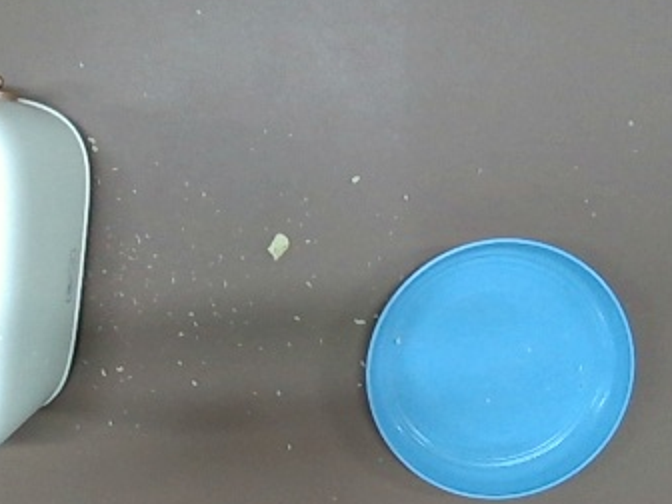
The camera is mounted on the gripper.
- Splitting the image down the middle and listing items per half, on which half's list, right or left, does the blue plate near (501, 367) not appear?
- left
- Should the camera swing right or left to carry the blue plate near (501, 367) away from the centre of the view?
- left
